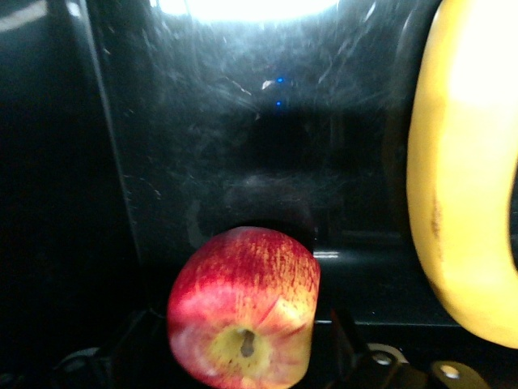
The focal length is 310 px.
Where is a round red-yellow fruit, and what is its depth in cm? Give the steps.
Pixel: (241, 307)
Edge pixels: (169, 298), (313, 317)
Apparent span = √((313 - 169)² + (317 - 298)²) = 145 px
Physical span ≈ 6.1 cm
Depth = focal length × physical span / apparent span = 310 × 6.1 / 145 = 13.0 cm
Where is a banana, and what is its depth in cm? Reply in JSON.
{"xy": [463, 138], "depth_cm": 11.7}
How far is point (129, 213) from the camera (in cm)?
17.9
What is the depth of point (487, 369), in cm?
17.0
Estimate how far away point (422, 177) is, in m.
0.13
